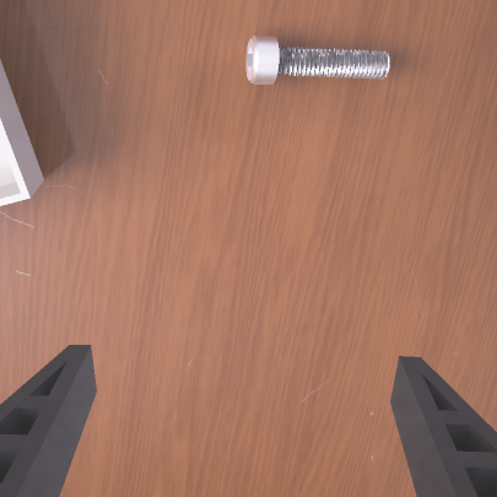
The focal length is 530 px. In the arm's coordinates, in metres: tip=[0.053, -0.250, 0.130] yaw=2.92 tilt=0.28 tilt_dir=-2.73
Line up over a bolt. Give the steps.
Bolt: at (311, 61)
Where the gripper would land: (186, 222)
Gap right in the picture ≈ 0.050 m
Gap up in the picture ≈ 0.071 m
Picture right, in the arm's axes = (cos(yaw), sin(yaw)) = (cos(2.92), sin(2.92)) = (-0.976, 0.220)
Picture up, in the arm's axes = (-sin(yaw), cos(yaw)) = (-0.220, -0.976)
Move = gap right * picture right + gap up * picture up = 0.050 * (-0.976, 0.220) + 0.071 * (-0.220, -0.976) = (-0.064, -0.058) m
Goal = tip + move = (0.053, -0.250) + (-0.064, -0.058) = (-0.011, -0.308) m
Distance to move = sqrt((-0.064)^2 + (-0.058)^2) = 0.086 m
Lined up to begin with (within 0.02 m)? 0.086 >= 0.02, so no
